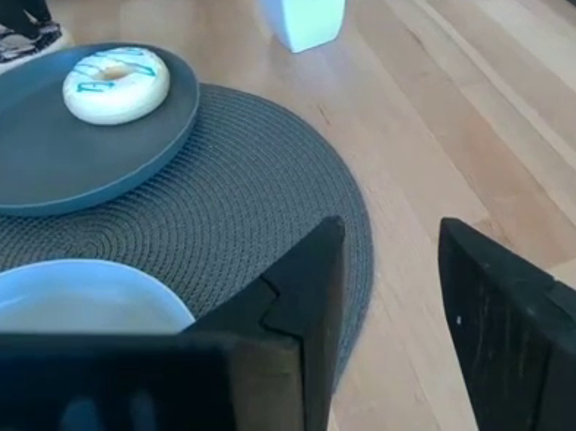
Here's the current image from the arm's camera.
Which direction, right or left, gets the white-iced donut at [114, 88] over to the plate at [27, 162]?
left

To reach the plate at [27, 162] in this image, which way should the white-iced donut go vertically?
down

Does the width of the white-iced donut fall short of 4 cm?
no

